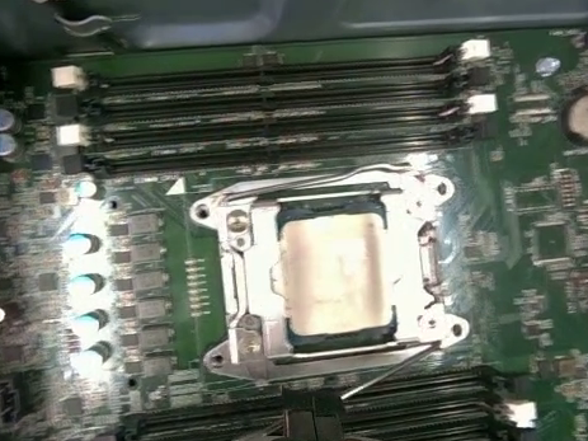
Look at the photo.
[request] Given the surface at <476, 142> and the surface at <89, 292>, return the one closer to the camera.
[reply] The surface at <89, 292>, I think.
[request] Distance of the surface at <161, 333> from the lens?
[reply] Depth: 18 cm.
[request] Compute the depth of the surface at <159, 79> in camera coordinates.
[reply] Looks like 19 cm.
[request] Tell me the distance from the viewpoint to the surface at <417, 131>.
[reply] Roughly 20 cm from the viewpoint.
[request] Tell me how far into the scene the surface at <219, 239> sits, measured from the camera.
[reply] Roughly 19 cm.
